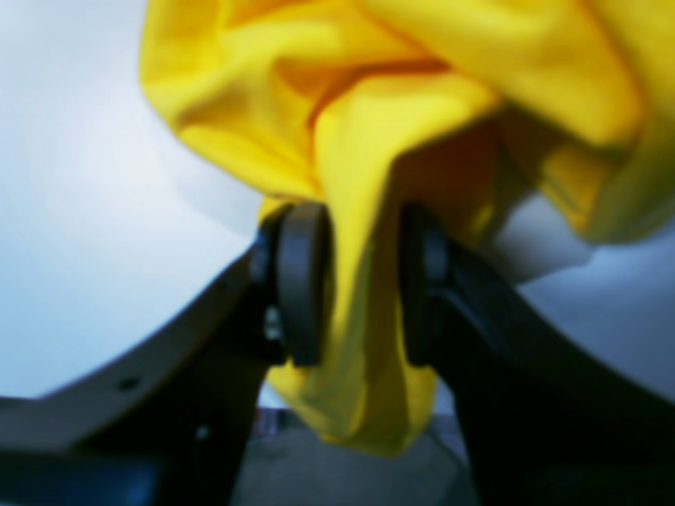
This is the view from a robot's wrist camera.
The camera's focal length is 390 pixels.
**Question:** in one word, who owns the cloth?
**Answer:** unknown

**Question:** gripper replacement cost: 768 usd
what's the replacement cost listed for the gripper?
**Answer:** 768 usd

**Question:** distance camera point (x=312, y=85)
**Answer:** 9.9 cm

**Question:** Work out whether point (x=434, y=332) or point (x=643, y=320) is the more distant one.
**Answer:** point (x=643, y=320)

**Question:** Please report the distance between the lens and the point at (x=356, y=211).
**Answer:** 9.1 cm

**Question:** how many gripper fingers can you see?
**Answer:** two fingers

**Question:** Estimate how far from the lens point (x=639, y=322) is.
**Answer:** 14.1 cm

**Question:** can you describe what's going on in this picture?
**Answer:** a dark two-fingered gripper is reaching in from the bottom, with a piece of bright yellow fabric bunched up between its fingers. the fabric spreads out over a pale, smooth surface, and the whole shot is pretty blurry.

